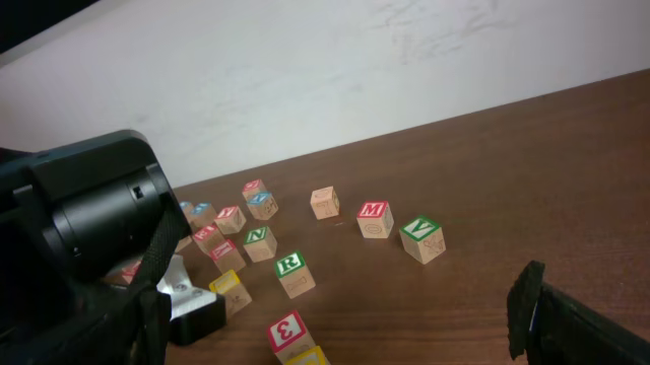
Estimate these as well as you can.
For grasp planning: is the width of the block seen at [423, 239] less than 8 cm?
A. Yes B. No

A.

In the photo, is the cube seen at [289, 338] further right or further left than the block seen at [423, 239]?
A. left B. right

A.

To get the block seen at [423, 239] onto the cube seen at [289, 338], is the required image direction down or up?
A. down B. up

A.

